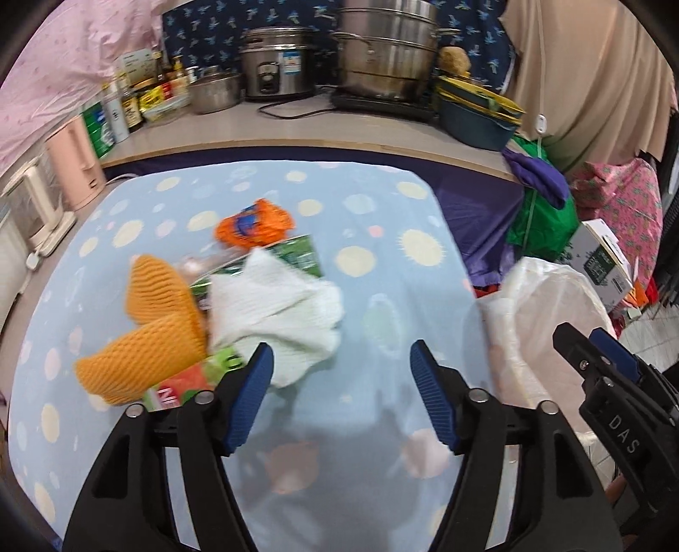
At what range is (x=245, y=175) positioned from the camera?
40.2cm

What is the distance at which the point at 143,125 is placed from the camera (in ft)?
2.083

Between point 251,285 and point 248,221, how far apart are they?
0.087m

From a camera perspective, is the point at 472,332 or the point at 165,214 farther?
the point at 165,214

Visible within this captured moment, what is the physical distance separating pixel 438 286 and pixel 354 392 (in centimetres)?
15.6

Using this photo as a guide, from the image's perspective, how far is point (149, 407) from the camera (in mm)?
151

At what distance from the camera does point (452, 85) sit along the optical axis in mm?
440

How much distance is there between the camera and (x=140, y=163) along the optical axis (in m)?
0.484

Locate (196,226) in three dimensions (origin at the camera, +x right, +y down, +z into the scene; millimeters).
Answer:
(-200, -68, 320)

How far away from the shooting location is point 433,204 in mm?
398

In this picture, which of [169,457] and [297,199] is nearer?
[169,457]

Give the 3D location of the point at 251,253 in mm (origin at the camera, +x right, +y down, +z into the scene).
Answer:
(-74, -18, 208)

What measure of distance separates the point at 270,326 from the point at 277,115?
0.562 meters

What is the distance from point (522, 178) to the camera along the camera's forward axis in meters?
0.434

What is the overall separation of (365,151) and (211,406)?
495mm

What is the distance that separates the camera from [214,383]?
16.7cm

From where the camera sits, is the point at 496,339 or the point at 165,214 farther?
the point at 165,214

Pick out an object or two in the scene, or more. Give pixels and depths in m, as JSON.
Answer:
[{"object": "white crumpled cloth", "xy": [279, 306], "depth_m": 0.198}, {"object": "rice cooker", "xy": [276, 63], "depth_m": 0.549}, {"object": "light blue dotted tablecloth", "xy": [382, 297], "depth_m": 0.271}, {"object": "counter", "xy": [296, 131], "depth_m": 0.481}, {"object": "orange wrapper", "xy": [254, 223], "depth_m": 0.253}]
